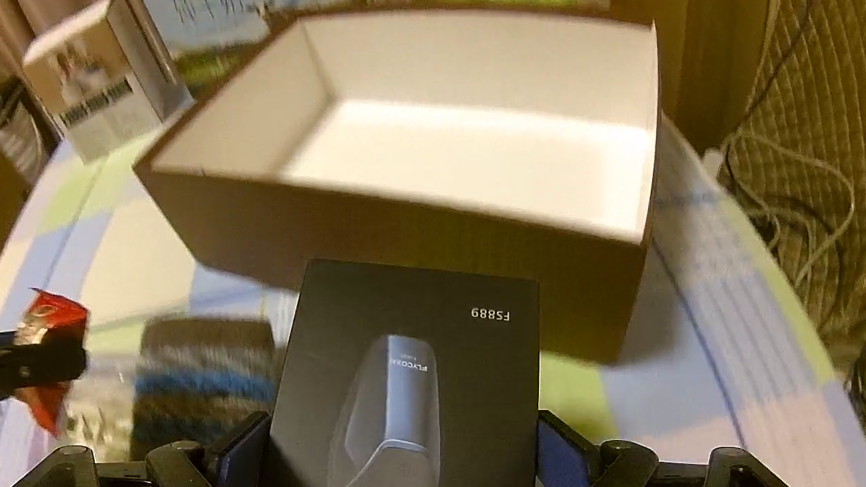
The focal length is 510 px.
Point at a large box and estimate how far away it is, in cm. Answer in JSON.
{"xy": [403, 429], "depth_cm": 11.6}
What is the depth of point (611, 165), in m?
0.383
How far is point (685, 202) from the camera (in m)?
0.348
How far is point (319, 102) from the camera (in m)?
0.512
